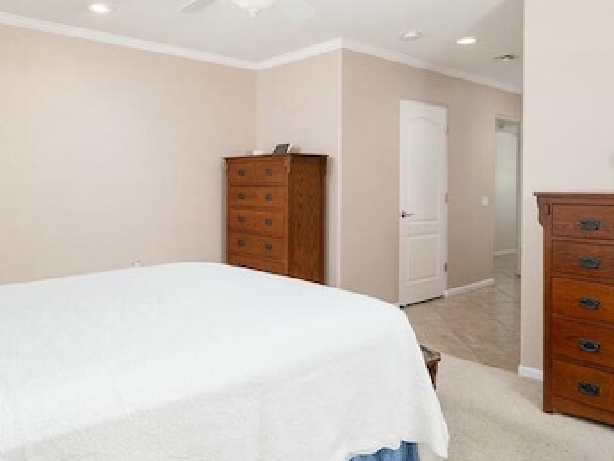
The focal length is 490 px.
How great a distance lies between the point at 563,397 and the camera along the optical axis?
2.67 meters

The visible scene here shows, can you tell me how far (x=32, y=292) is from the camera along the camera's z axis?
81.5 inches

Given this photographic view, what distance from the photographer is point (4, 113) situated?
343 centimetres

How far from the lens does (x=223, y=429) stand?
1265 mm

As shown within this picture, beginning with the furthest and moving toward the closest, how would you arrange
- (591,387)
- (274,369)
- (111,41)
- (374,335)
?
(111,41) > (591,387) > (374,335) > (274,369)

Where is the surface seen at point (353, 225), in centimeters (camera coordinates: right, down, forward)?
(41, -5, 452)

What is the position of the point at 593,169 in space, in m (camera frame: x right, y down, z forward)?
(1.67, -0.36, 2.98)

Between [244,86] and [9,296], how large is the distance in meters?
3.48

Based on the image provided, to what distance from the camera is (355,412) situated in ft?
5.25

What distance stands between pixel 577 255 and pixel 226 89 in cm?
345

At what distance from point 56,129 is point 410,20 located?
289 cm

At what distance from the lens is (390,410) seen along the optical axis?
5.58 feet

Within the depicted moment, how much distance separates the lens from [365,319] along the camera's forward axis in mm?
1724

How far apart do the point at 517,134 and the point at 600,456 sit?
6.88 meters

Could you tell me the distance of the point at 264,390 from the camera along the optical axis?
135 centimetres

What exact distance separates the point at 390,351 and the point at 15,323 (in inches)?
50.8

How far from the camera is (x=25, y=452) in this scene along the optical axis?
0.95m

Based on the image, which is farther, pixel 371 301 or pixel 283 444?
pixel 371 301

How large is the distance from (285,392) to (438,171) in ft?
14.4

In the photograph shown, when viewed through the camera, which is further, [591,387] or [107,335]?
[591,387]

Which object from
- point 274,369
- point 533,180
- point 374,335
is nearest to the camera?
point 274,369

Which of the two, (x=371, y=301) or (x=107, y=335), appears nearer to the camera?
(x=107, y=335)

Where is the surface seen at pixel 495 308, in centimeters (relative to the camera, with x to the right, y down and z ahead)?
(188, 78, 508)
